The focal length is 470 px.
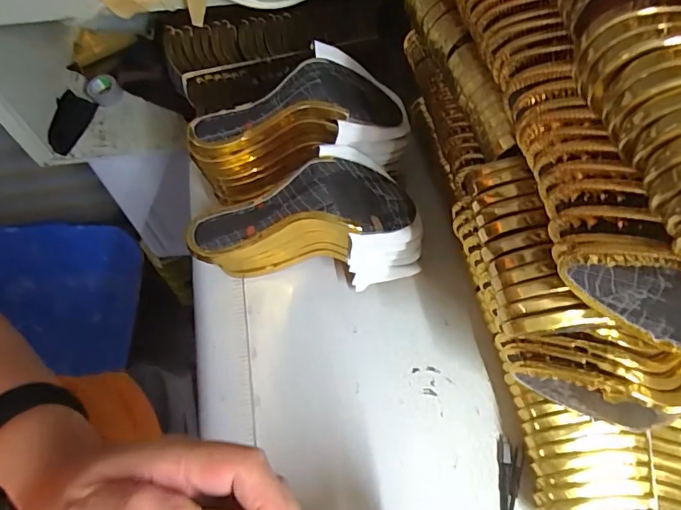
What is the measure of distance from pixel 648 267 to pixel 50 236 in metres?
1.392

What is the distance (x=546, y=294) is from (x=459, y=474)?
0.214m

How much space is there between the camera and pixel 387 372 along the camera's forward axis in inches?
19.49

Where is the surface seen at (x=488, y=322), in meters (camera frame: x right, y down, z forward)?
(0.154, 0.070, 0.493)

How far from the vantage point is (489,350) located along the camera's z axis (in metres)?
0.494

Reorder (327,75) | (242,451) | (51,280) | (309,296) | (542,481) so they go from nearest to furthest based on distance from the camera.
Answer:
(242,451) → (542,481) → (327,75) → (309,296) → (51,280)

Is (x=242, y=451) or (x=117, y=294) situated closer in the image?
(x=242, y=451)

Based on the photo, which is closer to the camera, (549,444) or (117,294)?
(549,444)

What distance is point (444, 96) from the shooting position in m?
0.511

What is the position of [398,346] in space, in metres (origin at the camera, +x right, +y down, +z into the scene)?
(0.061, 0.097, 0.505)

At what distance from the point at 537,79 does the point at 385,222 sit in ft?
0.592

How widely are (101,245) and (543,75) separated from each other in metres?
1.272

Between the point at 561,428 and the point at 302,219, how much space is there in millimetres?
301

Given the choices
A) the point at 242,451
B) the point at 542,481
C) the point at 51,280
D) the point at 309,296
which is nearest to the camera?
the point at 242,451

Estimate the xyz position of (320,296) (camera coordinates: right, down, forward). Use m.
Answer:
(-0.023, 0.046, 0.530)

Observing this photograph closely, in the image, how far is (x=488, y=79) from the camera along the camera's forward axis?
0.423 m

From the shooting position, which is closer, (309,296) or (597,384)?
(597,384)

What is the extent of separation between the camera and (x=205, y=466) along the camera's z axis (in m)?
0.222

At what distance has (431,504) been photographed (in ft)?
1.424

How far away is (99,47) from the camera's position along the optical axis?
0.800 m

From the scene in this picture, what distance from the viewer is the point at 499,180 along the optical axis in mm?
390

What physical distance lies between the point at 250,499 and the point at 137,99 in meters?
0.681

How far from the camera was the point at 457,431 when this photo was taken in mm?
465
